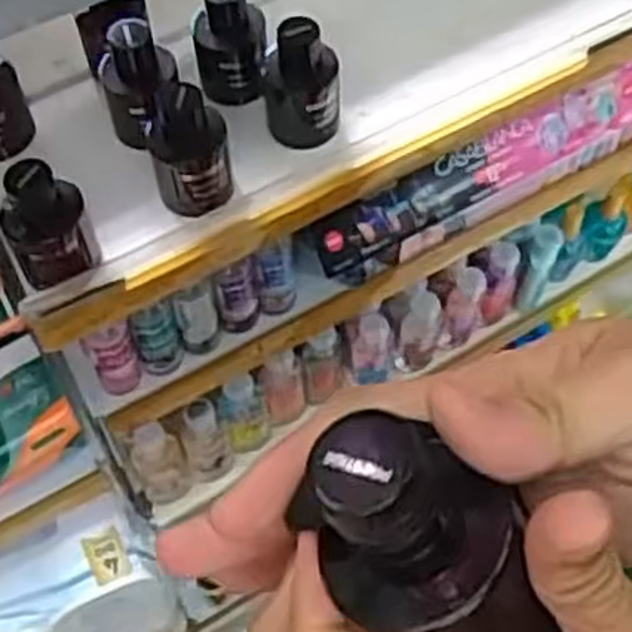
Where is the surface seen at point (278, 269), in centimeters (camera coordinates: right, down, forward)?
(-3.2, -4.2, 85.6)

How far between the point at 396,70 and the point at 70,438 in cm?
40.5

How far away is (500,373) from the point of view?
298mm

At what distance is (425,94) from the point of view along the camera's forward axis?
71.5cm

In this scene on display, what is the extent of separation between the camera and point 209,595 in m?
1.210

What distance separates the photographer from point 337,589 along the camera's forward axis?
0.880 ft

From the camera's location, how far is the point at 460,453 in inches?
10.31

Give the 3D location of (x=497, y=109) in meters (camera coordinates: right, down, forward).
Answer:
(0.131, -0.150, 0.718)

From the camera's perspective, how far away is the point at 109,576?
968mm

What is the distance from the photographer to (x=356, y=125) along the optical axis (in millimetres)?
701

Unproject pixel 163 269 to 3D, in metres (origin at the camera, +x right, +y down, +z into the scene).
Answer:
(-0.097, -0.031, 0.645)

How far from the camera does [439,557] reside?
0.267 m

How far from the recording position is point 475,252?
1010mm
